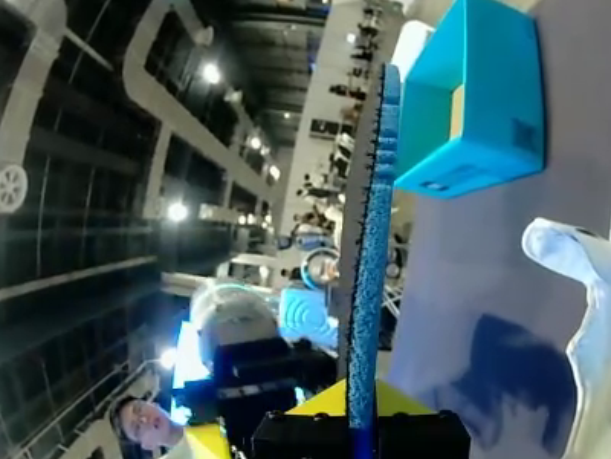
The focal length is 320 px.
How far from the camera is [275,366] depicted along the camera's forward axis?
237 mm

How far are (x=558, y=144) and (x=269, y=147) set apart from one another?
7.757 meters

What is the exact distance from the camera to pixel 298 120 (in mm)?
7551

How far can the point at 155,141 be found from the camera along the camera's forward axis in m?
6.089

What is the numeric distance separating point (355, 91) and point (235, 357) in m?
7.226

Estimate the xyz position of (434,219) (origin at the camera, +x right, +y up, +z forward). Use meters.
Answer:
(0.324, 0.029, 0.767)

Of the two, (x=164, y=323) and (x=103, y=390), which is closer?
(x=103, y=390)

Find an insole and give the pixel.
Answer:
[367,193]

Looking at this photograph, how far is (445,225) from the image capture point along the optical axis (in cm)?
68.6

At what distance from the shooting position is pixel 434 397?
570 millimetres

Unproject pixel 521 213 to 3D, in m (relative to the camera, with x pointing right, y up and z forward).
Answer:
(0.316, 0.031, 0.399)

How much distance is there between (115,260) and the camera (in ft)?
18.312

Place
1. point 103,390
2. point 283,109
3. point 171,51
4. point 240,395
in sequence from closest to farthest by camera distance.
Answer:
1. point 240,395
2. point 103,390
3. point 171,51
4. point 283,109

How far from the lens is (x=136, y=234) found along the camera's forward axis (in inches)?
239.11

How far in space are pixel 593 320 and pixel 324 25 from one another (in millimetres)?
7753

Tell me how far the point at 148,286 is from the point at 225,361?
7.243m

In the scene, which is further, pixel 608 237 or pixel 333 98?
pixel 333 98

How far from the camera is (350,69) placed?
21.494 ft
